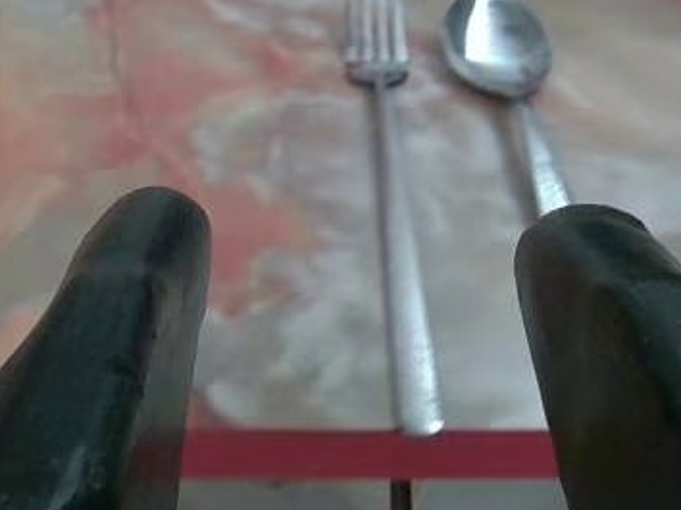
### what is distance of the fork at column 391, row 220 to the camera
(in cm) Leave out the unit.
22.6

### Give me the depth of the spot at pixel column 456, row 318. (in cm) Leave out the unit.
19.9

### From this vantage point, how far off is the spot at pixel column 333, row 422, in cm? Leave out the unit.
17.4

### Could you estimate how far the spot at pixel column 308, row 347 is from the camera, in cm? Leave out the unit.
19.0

### Tell which is farther away: the spot at pixel column 127, row 408 or the spot at pixel column 195, row 131.
spot at pixel column 195, row 131

### I'm wondering how far the fork at column 391, row 220 is from the spot at pixel column 127, row 408. (in cm) Leave out the unit.
16.8

### Tell me the distance between the camera and the spot at pixel column 308, row 439. (in cm) Leave out the unit.
17.4

### Quick one: depth of the spot at pixel column 485, row 372, in cm? Leave out the unit.
18.7

